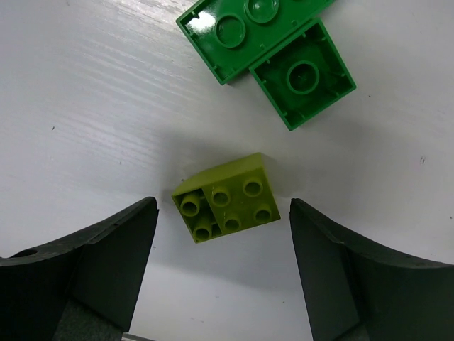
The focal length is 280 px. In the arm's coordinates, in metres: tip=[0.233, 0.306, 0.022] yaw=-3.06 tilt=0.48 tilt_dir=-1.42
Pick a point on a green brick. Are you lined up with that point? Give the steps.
Green brick: pixel (228, 199)
Spot straight below the gripper: (222, 204)
Error right in the picture ≈ 0.004 m
Error up in the picture ≈ 0.013 m
Picture right, in the arm's axes = (cos(yaw), sin(yaw)) = (cos(-3.06), sin(-3.06)) = (-0.997, -0.082)
Picture up, in the arm's axes = (-sin(yaw), cos(yaw)) = (0.082, -0.997)
Move = error right × picture right + error up × picture up = 0.004 × (-0.997, -0.082) + 0.013 × (0.082, -0.997) = (-0.003, -0.013) m
Target = tip + move = (0.233, 0.306) + (-0.003, -0.013) = (0.230, 0.293) m
Length of the move = √((-0.003)² + (-0.013)²) = 0.013 m
Lined up (within 0.02 m)? 0.013 < 0.02, so yes
